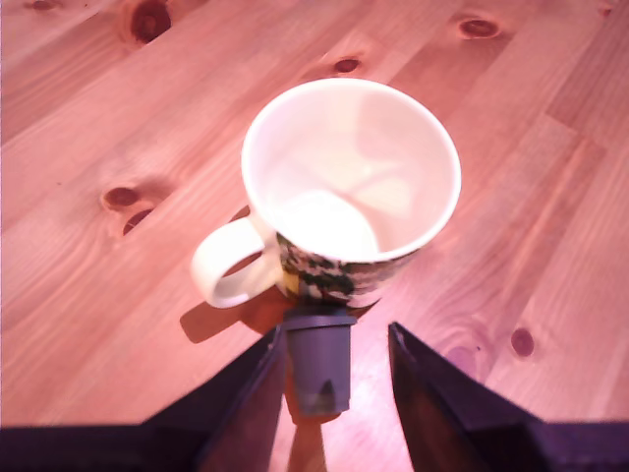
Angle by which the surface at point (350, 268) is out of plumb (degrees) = 2
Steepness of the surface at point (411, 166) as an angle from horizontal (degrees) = 84
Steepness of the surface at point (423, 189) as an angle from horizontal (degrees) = 84
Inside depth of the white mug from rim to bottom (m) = 0.08
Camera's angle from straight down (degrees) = 28
